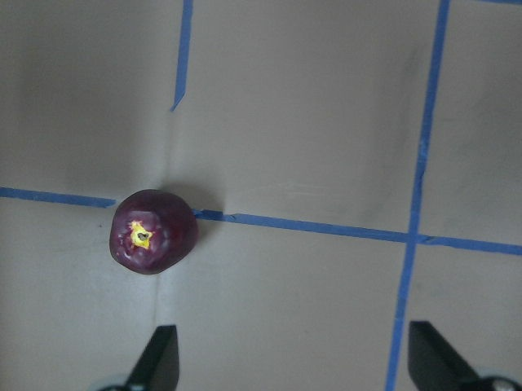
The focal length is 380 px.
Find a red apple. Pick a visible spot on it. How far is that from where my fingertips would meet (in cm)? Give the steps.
Where the fingertips would meet: pixel (290, 331), depth ~ 16.0 cm
Red apple: pixel (155, 226), depth ~ 31.7 cm
Ahead = object depth - fingertip depth = 31.7 - 16.0 = 15.7 cm
Right of the fingertips ~ -10.2 cm
Down from the fingertips ~ -3.2 cm
Straight-line distance = sqrt(ahead**2 + right**2 + down**2) = sqrt(15.7**2 + (-10.2)**2 + (-3.2)**2) = 19.0 cm
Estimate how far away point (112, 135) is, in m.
0.381
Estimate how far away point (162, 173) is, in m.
0.382
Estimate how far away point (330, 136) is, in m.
0.371
